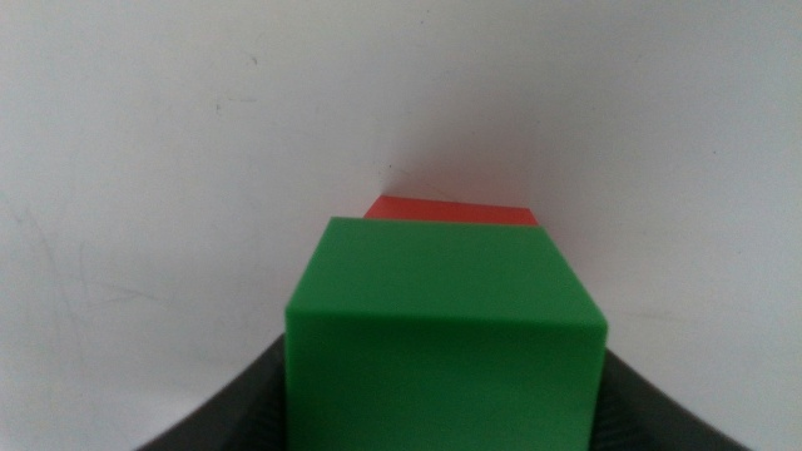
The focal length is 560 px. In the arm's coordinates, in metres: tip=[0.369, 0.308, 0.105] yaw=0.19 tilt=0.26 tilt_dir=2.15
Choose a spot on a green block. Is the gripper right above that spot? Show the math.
Green block: at (445, 338)
Spot straight below the gripper: (427, 381)
Error right in the image ≈ 0.004 m
Error up in the image ≈ 0.017 m
Image right, in the arm's axes = (cos(yaw), sin(yaw)) = (cos(0.19), sin(0.19)) = (0.982, 0.189)
Image up, in the arm's axes = (-sin(yaw), cos(yaw)) = (-0.189, 0.982)
Move = error right * image right + error up * image up = 0.004 * (0.982, 0.189) + 0.017 * (-0.189, 0.982) = (0.001, 0.017) m
Target = tip + move = (0.369, 0.308) + (0.001, 0.017) = (0.370, 0.325) m
Distance to move = sqrt(0.001^2 + 0.017^2) = 0.017 m
Lined up (within 0.02 m)? 0.017 < 0.02, so yes
